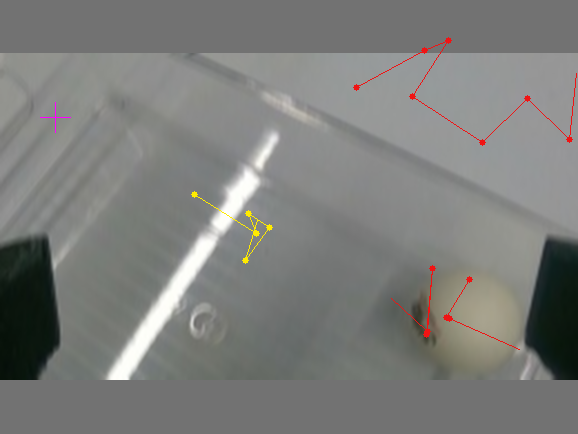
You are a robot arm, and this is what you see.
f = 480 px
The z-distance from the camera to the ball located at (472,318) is 181 millimeters.
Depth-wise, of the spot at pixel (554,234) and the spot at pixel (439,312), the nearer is the spot at pixel (439,312).
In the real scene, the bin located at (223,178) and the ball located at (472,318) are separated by 137 millimeters, point to point.
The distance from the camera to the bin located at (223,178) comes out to 253 millimeters.
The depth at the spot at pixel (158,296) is 234 millimeters.
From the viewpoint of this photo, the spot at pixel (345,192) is 246 millimeters away.
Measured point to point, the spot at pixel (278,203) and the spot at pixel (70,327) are 122 millimeters apart.
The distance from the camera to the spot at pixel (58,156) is 265 millimeters.
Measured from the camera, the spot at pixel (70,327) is 232 millimeters away.
